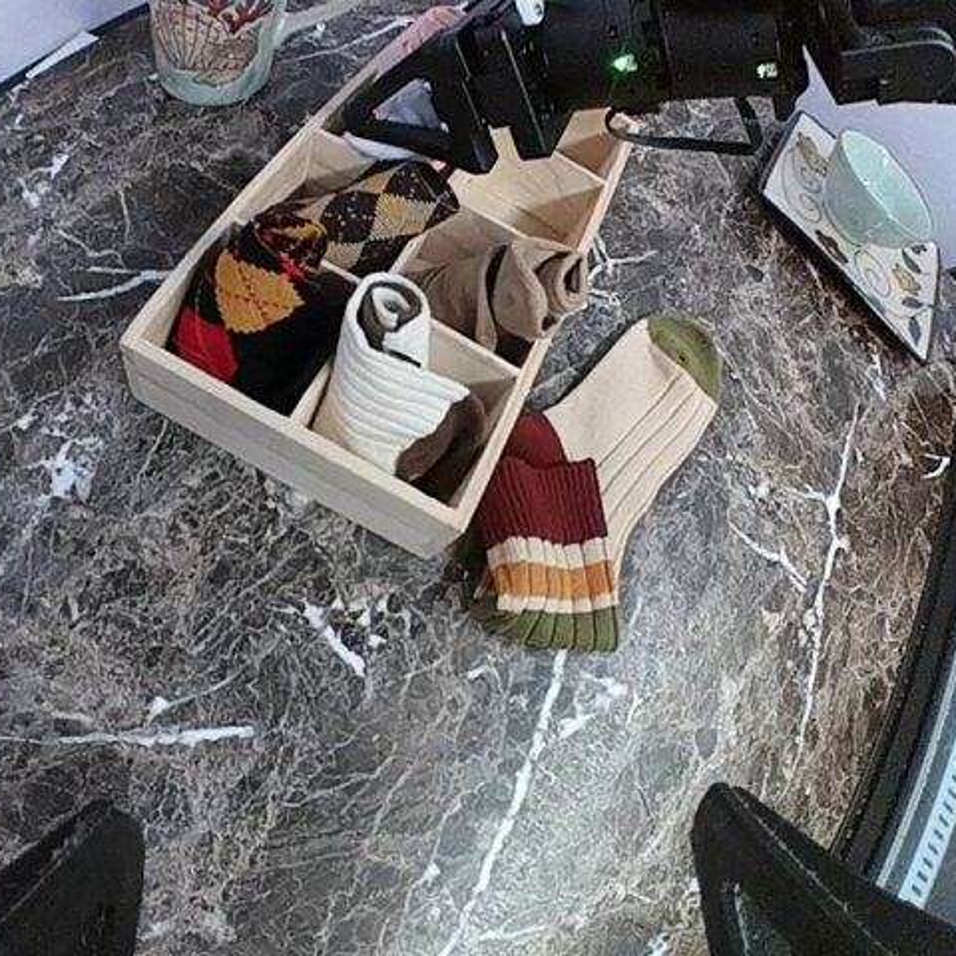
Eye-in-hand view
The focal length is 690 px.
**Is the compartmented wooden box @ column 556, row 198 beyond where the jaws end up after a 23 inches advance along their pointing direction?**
Nope

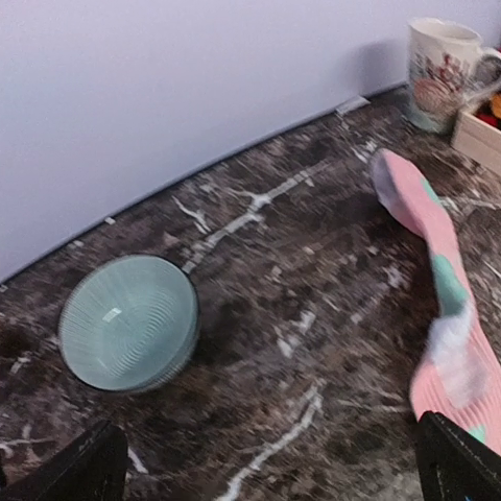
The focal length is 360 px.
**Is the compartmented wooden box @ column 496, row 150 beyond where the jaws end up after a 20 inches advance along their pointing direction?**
Nope

